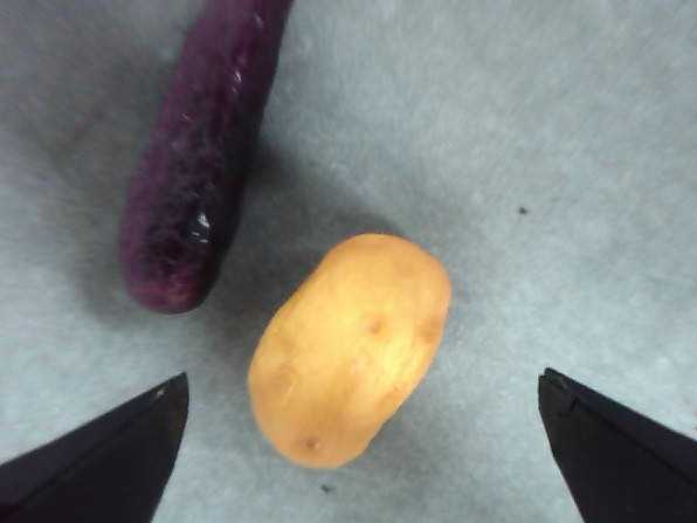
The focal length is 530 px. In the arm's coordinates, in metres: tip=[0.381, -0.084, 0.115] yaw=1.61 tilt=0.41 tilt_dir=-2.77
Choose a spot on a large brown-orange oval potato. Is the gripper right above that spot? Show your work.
Large brown-orange oval potato: at (346, 350)
Spot straight below the gripper: (384, 363)
Gap right in the picture ≈ -0.012 m
Gap up in the picture ≈ 0.004 m
Picture right, in the arm's axes = (cos(yaw), sin(yaw)) = (cos(1.61), sin(1.61)) = (-0.039, 0.999)
Picture up, in the arm's axes = (-sin(yaw), cos(yaw)) = (-0.999, -0.039)
Move = gap right × picture right + gap up × picture up = -0.012 × (-0.039, 0.999) + 0.004 × (-0.999, -0.039) = (-0.004, -0.012) m
Goal = tip + move = (0.381, -0.084) + (-0.004, -0.012) = (0.377, -0.096) m
Length of the move = √((-0.004)² + (-0.012)²) = 0.013 m
Lined up (within 0.02 m)? 0.013 < 0.02, so yes
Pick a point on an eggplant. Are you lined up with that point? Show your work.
Eggplant: at (180, 219)
Spot straight below the gripper: (384, 363)
Gap right in the picture ≈ -0.079 m
Gap up in the picture ≈ 0.053 m
Picture right, in the arm's axes = (cos(yaw), sin(yaw)) = (cos(1.61), sin(1.61)) = (-0.039, 0.999)
Picture up, in the arm's axes = (-sin(yaw), cos(yaw)) = (-0.999, -0.039)
Move = gap right × picture right + gap up × picture up = -0.079 × (-0.039, 0.999) + 0.053 × (-0.999, -0.039) = (-0.050, -0.081) m
Goal = tip + move = (0.381, -0.084) + (-0.050, -0.081) = (0.331, -0.165) m
Length of the move = √((-0.050)² + (-0.081)²) = 0.095 m
Lined up (within 0.02 m)? 0.095 ≥ 0.02, so no
